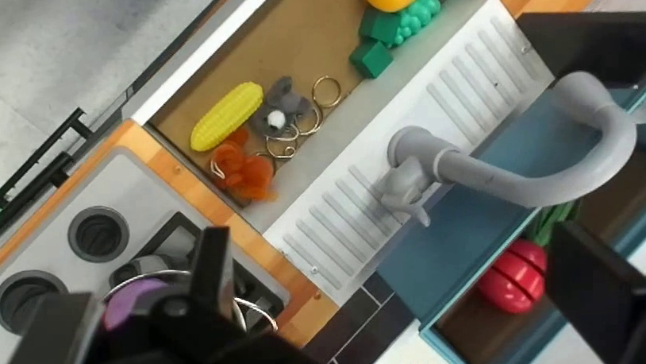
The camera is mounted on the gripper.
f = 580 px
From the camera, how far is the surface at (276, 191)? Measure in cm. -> ~58.4 cm
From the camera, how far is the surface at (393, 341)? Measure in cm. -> ~54.2 cm
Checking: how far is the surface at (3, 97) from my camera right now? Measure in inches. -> ~37.0 in
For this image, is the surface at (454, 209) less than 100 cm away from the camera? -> Yes
